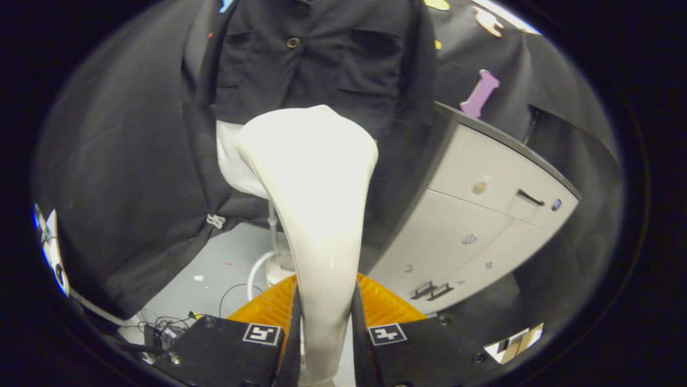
[request] What is the true 3D distance from the pale drawer cabinet at (485,217) to the grey floor at (220,267)?
[reply] 1395 mm.
[request] is the grey floor at (220,267) nearer to camera compared to the white mannequin torso at (233,156)
True or false?
[reply] False.
[request] How far apart are the black shirt at (313,51) and the spot at (224,268) in real space, point to point?
[reply] 1354 mm.
[request] What's the camera depth reading for the pale drawer cabinet at (485,217)?
[reply] 367 mm.
[request] Please tell me the depth of the black shirt at (313,51) as seen from the camera.
[reply] 255 mm.
[request] Give me the depth of the spot at (239,116).
[reply] 322 mm.
[request] What's the camera's distance to the spot at (218,225)?
[reply] 1233 mm.
[request] How much extra depth does the spot at (167,195) have over the spot at (244,317)?
[reply] 667 mm.
